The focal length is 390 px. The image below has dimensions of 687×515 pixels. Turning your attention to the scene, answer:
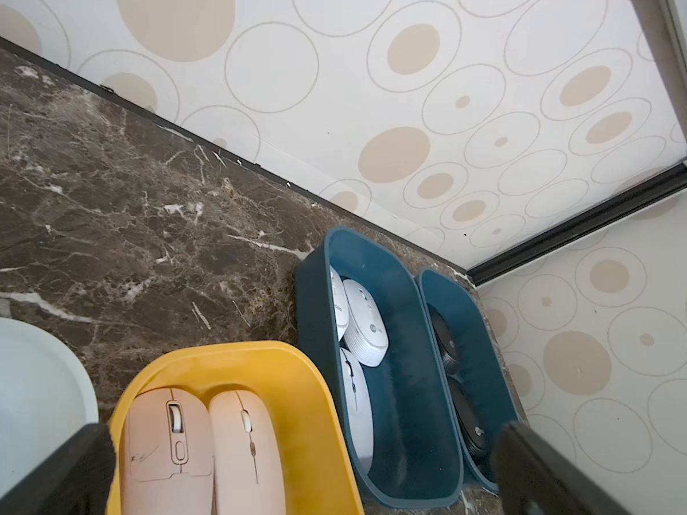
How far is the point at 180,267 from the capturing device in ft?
1.067

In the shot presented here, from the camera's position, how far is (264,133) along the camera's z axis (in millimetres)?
472

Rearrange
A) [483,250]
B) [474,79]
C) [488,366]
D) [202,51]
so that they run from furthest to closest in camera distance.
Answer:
1. [483,250]
2. [488,366]
3. [474,79]
4. [202,51]

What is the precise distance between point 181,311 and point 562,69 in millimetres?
510

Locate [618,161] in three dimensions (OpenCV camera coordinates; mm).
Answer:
(444, -150, 672)

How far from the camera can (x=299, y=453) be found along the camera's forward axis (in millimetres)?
310

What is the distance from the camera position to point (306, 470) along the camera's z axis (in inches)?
12.09

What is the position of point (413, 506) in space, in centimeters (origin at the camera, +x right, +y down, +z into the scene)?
(5.2, 18.1, 32.2)

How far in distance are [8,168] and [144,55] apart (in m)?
0.171

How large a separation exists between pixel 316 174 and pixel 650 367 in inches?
24.35

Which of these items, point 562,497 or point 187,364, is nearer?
point 562,497

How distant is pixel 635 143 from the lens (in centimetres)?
64.2

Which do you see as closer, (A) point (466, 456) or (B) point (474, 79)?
(A) point (466, 456)

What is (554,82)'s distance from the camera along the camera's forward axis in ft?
1.660

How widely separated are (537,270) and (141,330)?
78.4 cm

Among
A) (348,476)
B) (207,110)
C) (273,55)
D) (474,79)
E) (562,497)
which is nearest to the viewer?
(562,497)

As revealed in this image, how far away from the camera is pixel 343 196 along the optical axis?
61.0cm

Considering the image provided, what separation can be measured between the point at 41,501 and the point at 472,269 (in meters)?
0.911

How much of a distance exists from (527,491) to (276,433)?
26.4 centimetres

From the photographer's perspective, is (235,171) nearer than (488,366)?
Yes

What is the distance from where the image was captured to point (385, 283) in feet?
1.638

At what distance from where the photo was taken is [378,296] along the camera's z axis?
50.4cm

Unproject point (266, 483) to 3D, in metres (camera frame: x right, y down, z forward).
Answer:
(-0.055, 0.147, 0.275)
